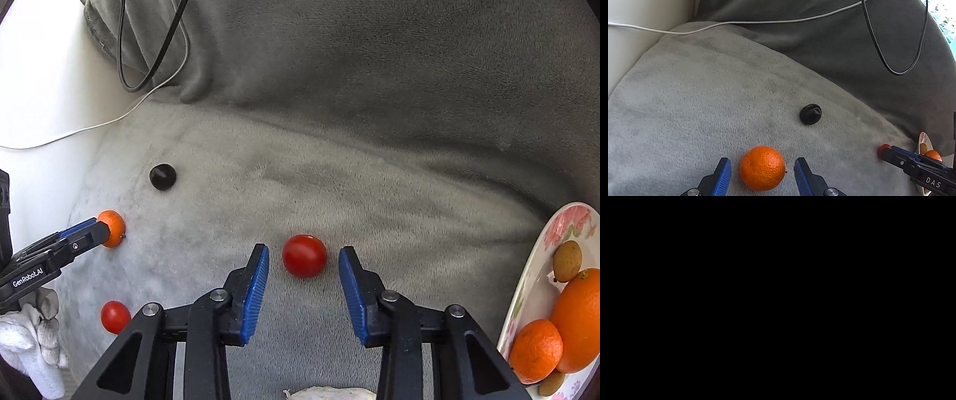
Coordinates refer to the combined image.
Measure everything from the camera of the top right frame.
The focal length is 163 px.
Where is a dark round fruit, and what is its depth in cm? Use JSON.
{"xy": [810, 114], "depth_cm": 16.7}
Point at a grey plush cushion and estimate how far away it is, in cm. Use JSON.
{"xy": [674, 107], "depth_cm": 13.6}
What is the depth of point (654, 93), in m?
0.134
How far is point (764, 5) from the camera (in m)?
0.181
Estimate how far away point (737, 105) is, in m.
0.158
